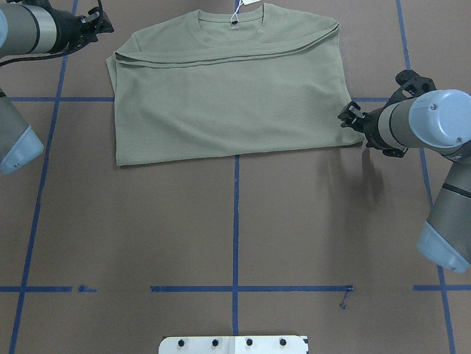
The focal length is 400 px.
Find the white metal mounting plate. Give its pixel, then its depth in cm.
(266, 344), 70.8 cm
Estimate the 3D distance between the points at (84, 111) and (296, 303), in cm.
60.2
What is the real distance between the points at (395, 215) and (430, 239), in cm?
23.9
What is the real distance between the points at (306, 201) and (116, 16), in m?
0.64
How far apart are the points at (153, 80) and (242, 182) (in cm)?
30.4
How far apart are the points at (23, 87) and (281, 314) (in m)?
0.74
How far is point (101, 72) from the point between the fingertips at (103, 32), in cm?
12.2
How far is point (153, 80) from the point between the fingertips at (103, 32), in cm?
14.1
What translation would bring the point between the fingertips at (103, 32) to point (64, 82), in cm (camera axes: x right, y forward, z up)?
-11.5, 7.8, -9.0
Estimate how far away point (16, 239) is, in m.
0.79
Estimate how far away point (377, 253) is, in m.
0.79
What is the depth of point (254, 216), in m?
0.81
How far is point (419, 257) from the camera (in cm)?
78.4
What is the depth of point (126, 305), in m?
0.74
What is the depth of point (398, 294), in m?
0.76
